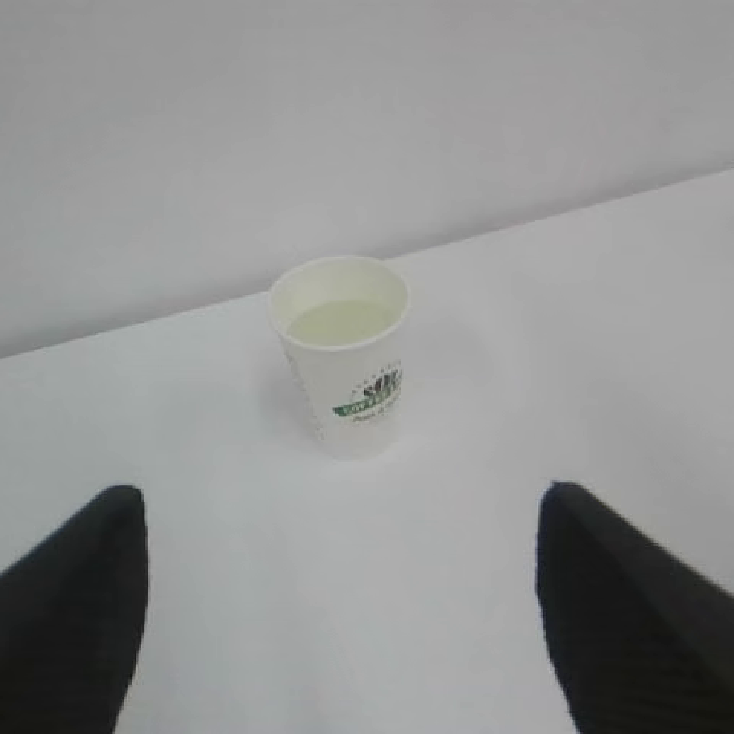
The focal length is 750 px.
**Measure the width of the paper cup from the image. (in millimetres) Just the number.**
64

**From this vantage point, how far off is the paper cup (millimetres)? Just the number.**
477

